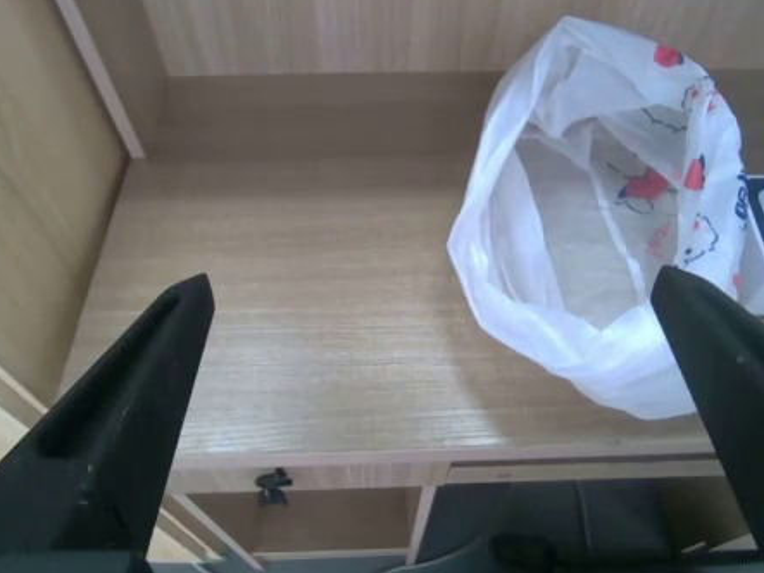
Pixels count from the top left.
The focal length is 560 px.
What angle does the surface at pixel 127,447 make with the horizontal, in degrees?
87

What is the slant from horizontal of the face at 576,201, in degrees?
3

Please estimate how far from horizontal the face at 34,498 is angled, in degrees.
24

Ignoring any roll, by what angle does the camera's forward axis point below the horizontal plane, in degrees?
54

